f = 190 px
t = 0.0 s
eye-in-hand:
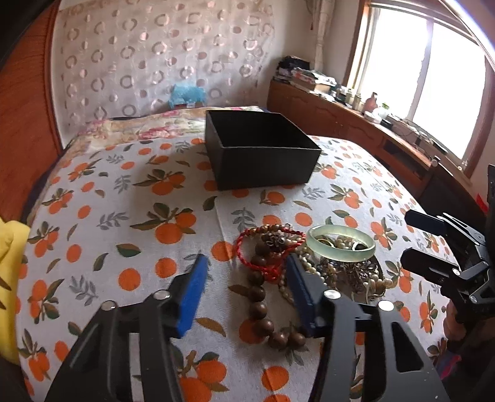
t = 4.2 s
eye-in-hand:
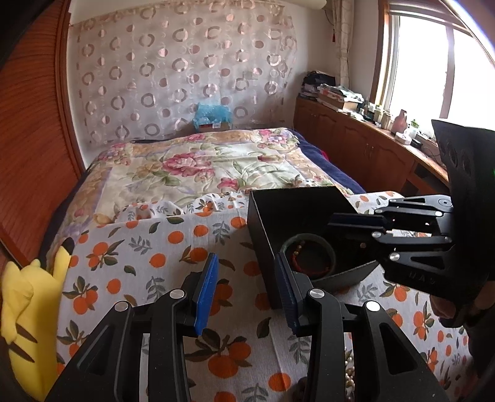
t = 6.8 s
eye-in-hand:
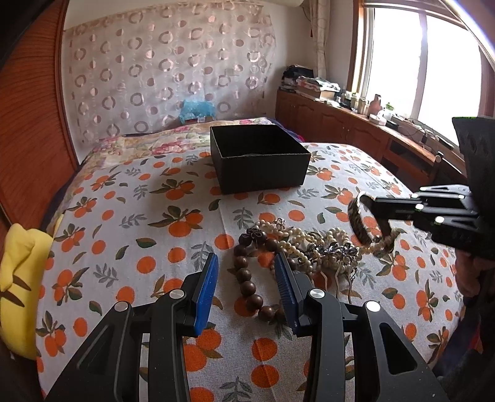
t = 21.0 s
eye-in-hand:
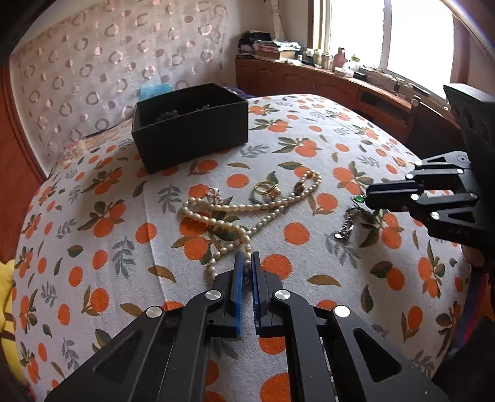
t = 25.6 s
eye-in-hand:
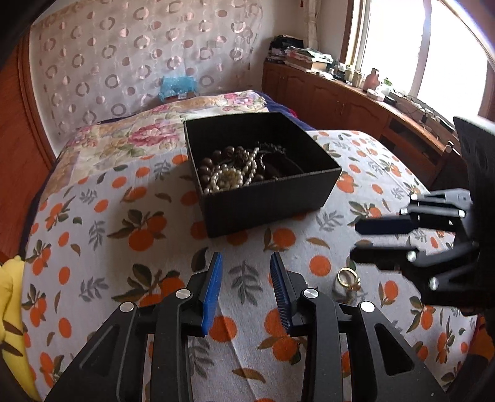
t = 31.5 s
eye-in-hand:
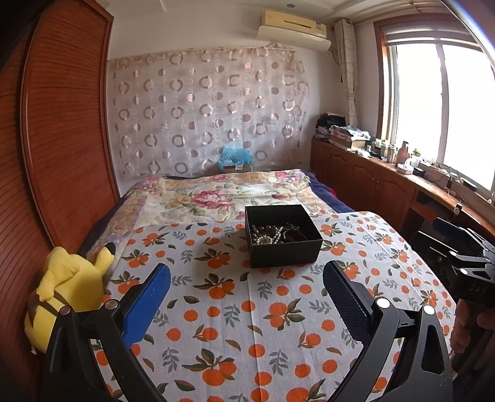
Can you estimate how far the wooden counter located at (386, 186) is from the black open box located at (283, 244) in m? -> 1.395 m.
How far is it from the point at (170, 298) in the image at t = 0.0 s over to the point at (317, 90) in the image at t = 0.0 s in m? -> 1.924 m.
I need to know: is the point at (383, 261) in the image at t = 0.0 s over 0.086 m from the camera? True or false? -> True.
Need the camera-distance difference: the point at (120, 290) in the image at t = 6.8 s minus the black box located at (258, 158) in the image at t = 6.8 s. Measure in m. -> -0.088 m.
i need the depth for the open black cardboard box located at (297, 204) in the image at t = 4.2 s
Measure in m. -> 0.247 m.
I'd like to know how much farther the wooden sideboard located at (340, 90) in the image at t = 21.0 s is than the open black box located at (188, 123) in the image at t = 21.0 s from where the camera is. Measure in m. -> 0.839 m.
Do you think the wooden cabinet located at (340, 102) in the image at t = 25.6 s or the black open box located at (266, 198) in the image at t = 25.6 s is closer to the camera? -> The black open box.
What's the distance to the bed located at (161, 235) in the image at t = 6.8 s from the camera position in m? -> 0.200 m.
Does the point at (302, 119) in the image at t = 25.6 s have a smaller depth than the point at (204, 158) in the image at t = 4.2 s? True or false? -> False.
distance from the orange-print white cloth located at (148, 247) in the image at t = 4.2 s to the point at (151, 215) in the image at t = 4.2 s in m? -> 0.331 m.
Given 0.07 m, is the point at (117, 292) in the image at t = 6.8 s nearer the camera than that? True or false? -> False.
